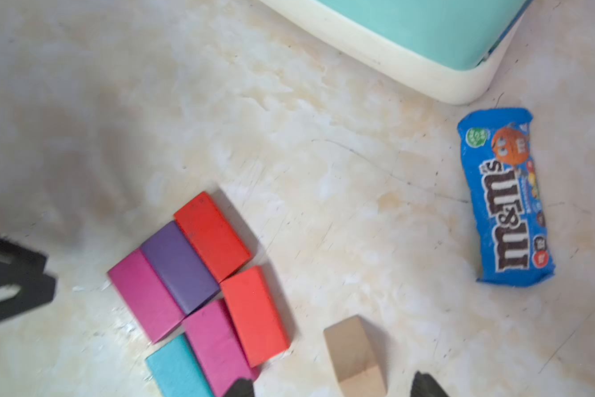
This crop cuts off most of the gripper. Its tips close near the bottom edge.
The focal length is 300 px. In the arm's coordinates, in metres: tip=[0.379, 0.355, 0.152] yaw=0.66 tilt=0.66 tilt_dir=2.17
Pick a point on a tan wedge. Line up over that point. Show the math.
Tan wedge: at (356, 362)
Spot straight below the gripper: (325, 330)
Gap right in the image ≈ 0.021 m
Gap up in the image ≈ -0.017 m
Image right, in the arm's axes = (cos(yaw), sin(yaw)) = (cos(0.66), sin(0.66)) = (0.790, 0.613)
Image up, in the arm's axes = (-sin(yaw), cos(yaw)) = (-0.613, 0.790)
Move = gap right × image right + gap up × image up = 0.021 × (0.790, 0.613) + (-0.017) × (-0.613, 0.790) = (0.027, -0.001) m
Target = tip + move = (0.379, 0.355) + (0.027, -0.001) = (0.406, 0.354) m
Length of the move = √(0.027² + (-0.001)²) = 0.027 m
Already lined up (within 0.02 m)? 0.027 ≥ 0.02, so no
